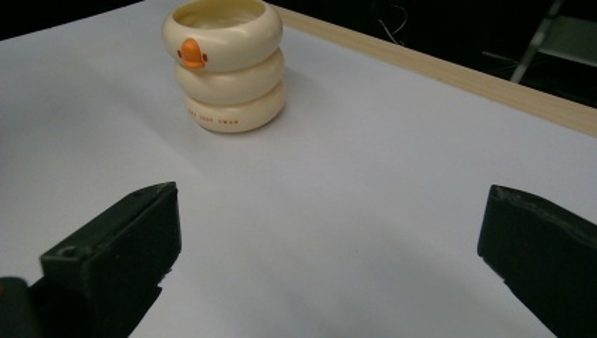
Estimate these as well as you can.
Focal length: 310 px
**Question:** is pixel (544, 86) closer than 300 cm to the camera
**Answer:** Yes.

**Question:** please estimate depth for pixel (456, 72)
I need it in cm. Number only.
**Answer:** 40.8

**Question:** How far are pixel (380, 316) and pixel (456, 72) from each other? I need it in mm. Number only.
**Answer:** 355

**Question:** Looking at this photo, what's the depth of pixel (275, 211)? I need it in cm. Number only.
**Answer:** 23.4

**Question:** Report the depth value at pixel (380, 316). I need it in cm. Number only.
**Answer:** 17.9

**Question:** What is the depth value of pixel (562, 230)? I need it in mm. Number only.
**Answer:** 63

